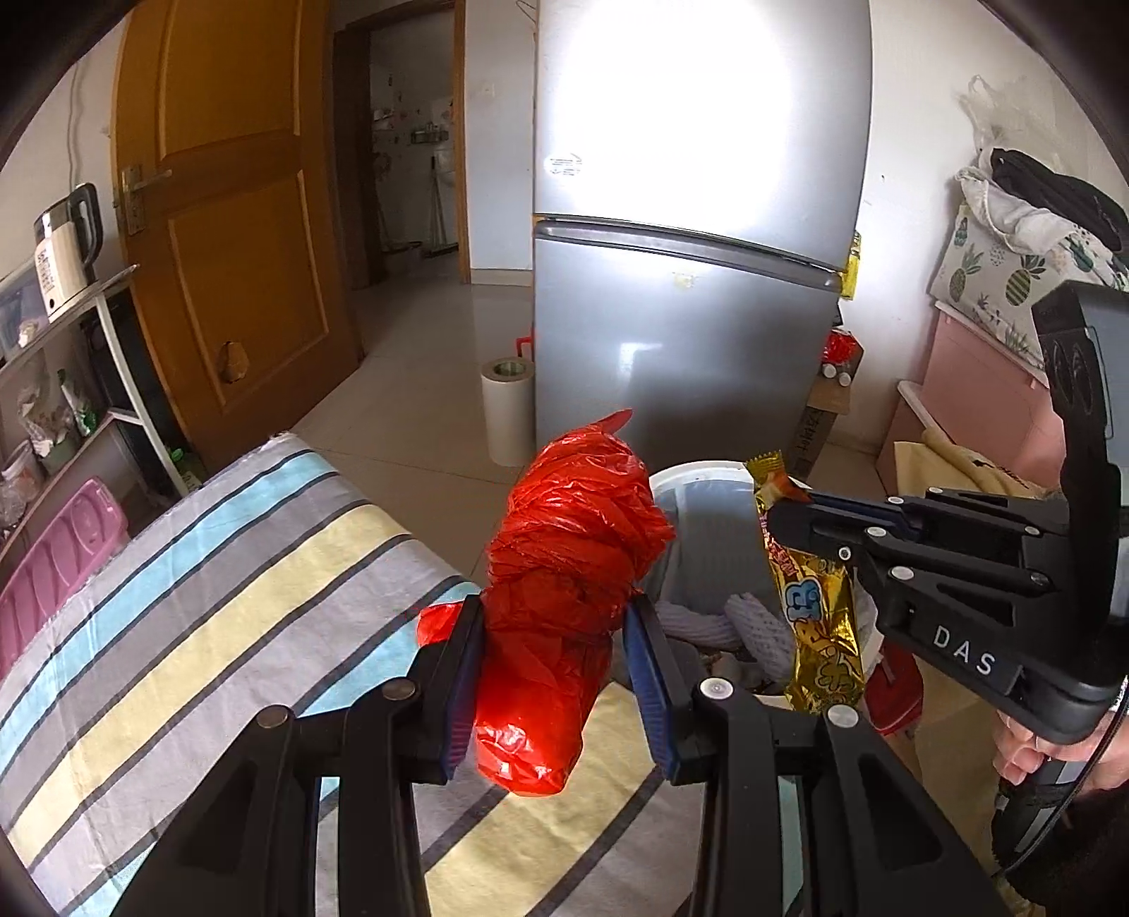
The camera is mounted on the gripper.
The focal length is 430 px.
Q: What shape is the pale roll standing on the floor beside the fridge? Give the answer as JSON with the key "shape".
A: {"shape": "cylinder"}
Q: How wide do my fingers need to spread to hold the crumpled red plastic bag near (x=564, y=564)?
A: 0.039 meters
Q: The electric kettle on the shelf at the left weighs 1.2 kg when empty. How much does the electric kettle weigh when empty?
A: The electric kettle weighs 1.2 kg when empty.
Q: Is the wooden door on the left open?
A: Yes, the wooden door is standing open.
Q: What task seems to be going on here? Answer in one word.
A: Tidying
